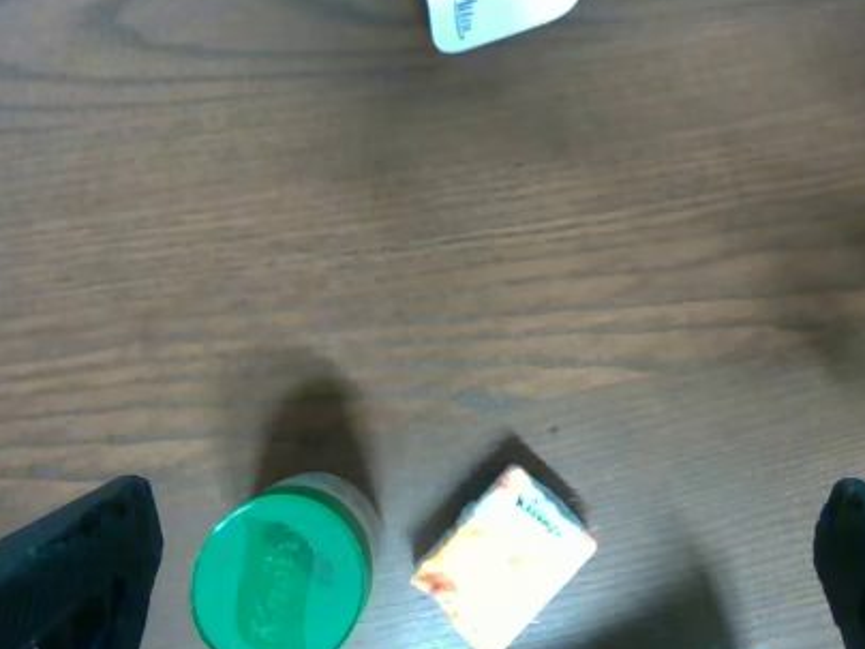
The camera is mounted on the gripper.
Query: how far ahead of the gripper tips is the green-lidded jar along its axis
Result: 116 mm
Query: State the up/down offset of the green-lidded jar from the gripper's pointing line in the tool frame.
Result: down: 135 mm
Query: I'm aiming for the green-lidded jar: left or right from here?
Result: left
